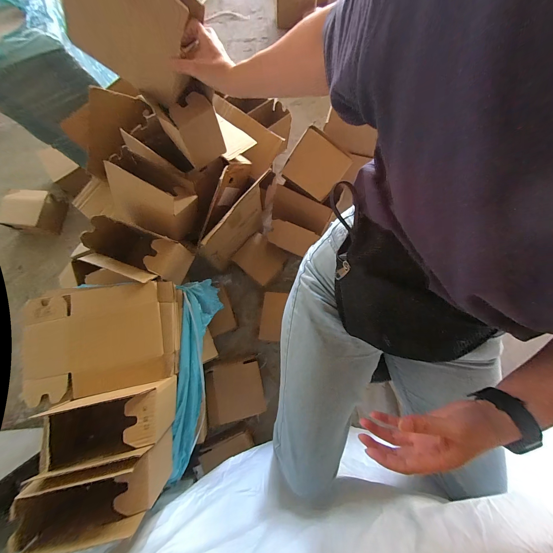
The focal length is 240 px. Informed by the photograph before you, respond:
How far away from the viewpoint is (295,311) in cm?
45.4

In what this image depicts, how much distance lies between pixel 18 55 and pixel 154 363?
77.7 centimetres

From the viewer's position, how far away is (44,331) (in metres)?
0.491

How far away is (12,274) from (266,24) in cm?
178.3

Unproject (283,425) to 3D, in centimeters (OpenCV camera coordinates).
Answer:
(1.4, 28.5, 46.4)

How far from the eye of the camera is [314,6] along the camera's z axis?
1.240 m

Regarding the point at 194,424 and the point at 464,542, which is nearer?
the point at 464,542

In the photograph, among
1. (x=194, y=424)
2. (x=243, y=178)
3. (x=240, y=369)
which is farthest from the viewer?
(x=240, y=369)

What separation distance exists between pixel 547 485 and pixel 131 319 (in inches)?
31.03

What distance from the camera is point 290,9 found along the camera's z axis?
4.104ft

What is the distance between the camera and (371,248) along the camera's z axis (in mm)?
311

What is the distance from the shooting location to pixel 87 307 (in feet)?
1.631

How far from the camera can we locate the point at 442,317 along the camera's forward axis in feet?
0.958

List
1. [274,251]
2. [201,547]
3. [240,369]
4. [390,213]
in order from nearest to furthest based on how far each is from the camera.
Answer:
[390,213]
[201,547]
[240,369]
[274,251]

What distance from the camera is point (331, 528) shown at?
374 mm

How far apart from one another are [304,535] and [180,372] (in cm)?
37.0

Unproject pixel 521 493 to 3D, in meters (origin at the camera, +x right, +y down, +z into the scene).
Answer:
(0.388, 0.344, 0.383)

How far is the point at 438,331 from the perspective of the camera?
0.305 meters

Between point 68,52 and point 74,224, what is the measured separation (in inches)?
29.68

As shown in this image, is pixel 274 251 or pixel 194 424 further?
pixel 274 251

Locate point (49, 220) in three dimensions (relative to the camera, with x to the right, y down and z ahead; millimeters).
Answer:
(-969, -241, 1032)

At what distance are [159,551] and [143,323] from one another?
1.227ft
